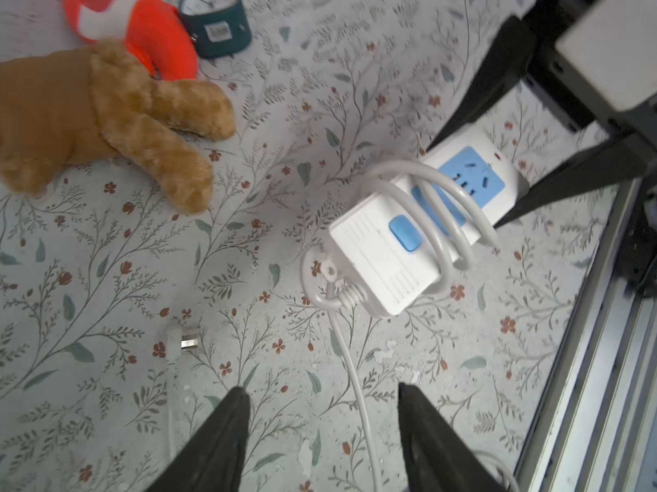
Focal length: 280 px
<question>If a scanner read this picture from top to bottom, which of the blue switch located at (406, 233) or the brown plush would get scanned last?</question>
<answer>The blue switch</answer>
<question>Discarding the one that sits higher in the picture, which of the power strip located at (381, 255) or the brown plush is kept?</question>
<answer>The power strip</answer>
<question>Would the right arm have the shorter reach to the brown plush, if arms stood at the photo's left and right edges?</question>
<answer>No</answer>
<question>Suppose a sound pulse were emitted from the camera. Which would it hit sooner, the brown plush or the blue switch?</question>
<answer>The blue switch</answer>
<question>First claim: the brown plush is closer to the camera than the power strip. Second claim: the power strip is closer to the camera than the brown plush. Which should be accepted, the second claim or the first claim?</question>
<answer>The second claim</answer>
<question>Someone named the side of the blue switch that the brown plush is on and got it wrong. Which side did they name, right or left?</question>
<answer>Right</answer>
